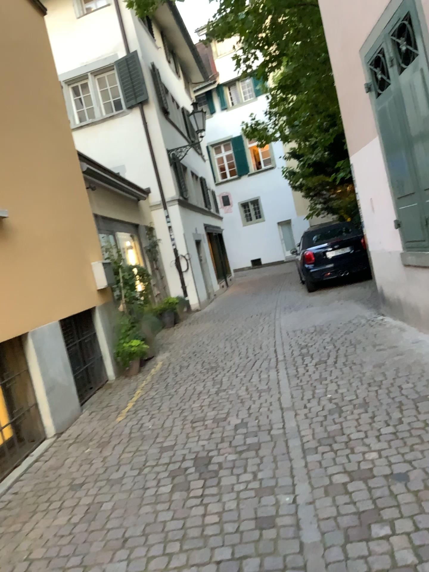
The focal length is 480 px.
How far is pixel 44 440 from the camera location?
4316 millimetres

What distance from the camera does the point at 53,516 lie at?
285 cm

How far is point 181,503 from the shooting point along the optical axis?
2701mm

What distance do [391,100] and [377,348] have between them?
94.4 inches

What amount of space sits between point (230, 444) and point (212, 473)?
1.36 ft

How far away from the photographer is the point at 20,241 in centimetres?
437

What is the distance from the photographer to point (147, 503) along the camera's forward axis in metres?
2.78

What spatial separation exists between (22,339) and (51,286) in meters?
0.82

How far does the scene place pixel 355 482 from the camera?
252 cm

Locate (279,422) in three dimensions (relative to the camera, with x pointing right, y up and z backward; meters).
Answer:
(0.49, -1.07, -3.58)

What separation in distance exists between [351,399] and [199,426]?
3.98 ft

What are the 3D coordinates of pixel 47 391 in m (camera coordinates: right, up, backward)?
(-1.53, -1.02, -4.39)

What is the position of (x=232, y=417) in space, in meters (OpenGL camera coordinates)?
(0.15, -1.12, -3.89)

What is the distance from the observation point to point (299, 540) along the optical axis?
2.15 meters

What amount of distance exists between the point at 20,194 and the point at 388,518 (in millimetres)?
4122

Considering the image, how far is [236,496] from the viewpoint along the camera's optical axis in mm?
2650

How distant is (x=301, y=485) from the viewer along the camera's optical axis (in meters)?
2.62
